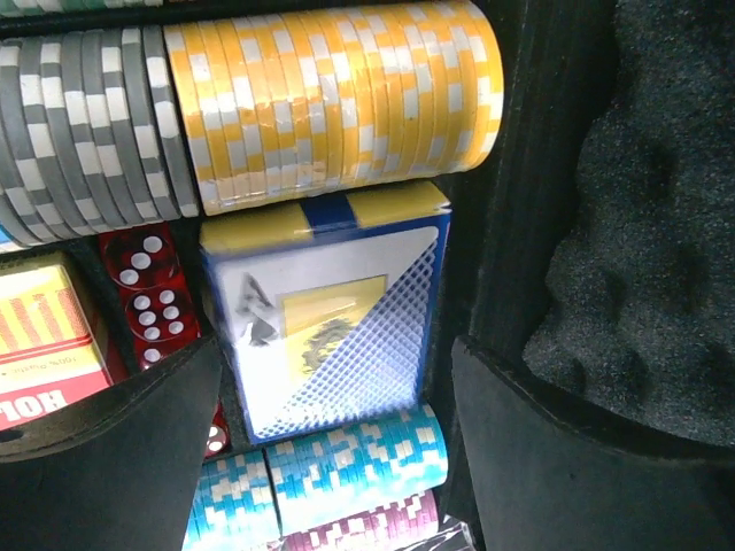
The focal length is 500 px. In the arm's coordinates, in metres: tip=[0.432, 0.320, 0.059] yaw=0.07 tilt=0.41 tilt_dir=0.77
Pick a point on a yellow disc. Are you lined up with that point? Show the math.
Yellow disc: at (176, 43)
Going straight down, the gripper lands at: (314, 338)
Gap right in the image ≈ -0.025 m
Gap up in the image ≈ 0.084 m
Image right, in the arm's axes = (cos(yaw), sin(yaw)) = (cos(0.07), sin(0.07)) = (0.998, 0.070)
Image up, in the arm's axes = (-sin(yaw), cos(yaw)) = (-0.070, 0.998)
Move = gap right · image right + gap up · image up = -0.025 · (0.998, 0.070) + 0.084 · (-0.070, 0.998) = (-0.031, 0.082) m
Goal = tip + move = (0.432, 0.320) + (-0.031, 0.082) = (0.401, 0.402) m
Length of the move = √((-0.031)² + 0.082²) = 0.088 m
Lined up (within 0.02 m)? 0.088 ≥ 0.02, so no
